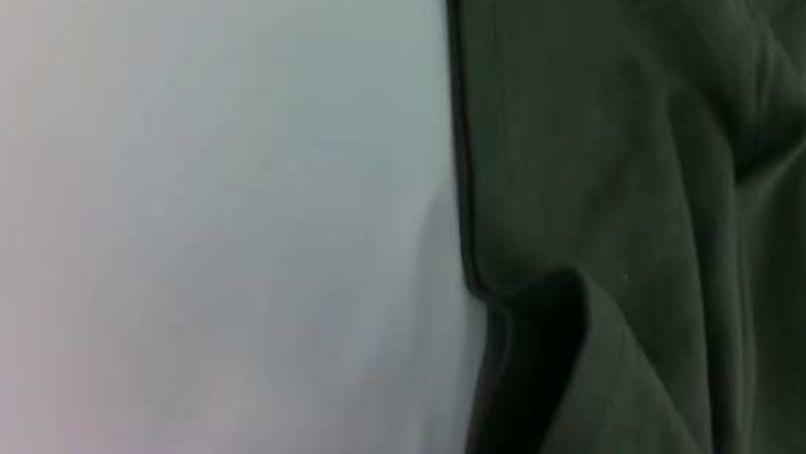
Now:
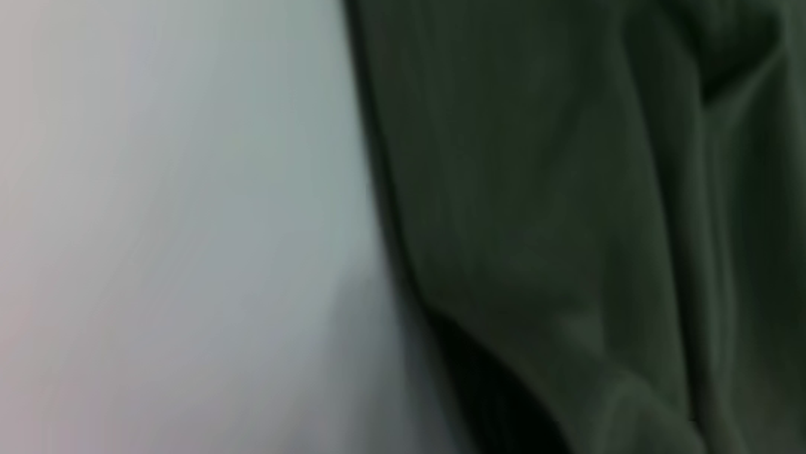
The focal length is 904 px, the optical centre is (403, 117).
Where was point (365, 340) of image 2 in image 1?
[441, 352]
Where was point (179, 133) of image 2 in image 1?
[316, 139]
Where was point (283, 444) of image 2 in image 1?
[370, 434]
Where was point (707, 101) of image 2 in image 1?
[739, 180]
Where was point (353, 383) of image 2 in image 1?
[429, 389]
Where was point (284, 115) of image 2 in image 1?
[396, 138]
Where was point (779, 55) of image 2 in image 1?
out of view
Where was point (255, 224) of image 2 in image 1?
[365, 230]
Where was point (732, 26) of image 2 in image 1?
[766, 114]
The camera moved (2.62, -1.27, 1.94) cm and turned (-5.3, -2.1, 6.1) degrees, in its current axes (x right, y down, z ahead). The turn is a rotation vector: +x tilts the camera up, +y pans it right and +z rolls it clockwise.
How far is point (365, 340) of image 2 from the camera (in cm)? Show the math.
Match in image 1: (441, 352)
Lens distortion: small
Without the rotation = (441, 352) rotated by (5.3, 2.1, -6.1) degrees = (493, 258)
Shift in x = 493 − 365 = 128 px
Pixels from centre = 493 − 403 = 90 px
Depth = (focal length × move right − pixels from centre × move ahead) / shift = (904 × 2.62 − 90 × 1.94) / 128 = (2368.48 − 174.6) / 128 = 2193.88 / 128 = 17.1 cm
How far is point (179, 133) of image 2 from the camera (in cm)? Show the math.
Match in image 1: (316, 139)
Lens distortion: small
Without the rotation = (316, 139) rotated by (5.3, 2.1, -6.1) degrees = (348, 63)
Shift in x = 348 − 179 = 169 px
Pixels from centre = 348 − 403 = -55 px
Depth = (focal length × move right − pixels from centre × move ahead) / shift = (904 × 2.62 − (-55) × 1.94) / 169 = (2368.48 − (-106.7)) / 169 = 2475.18 / 169 = 14.6 cm
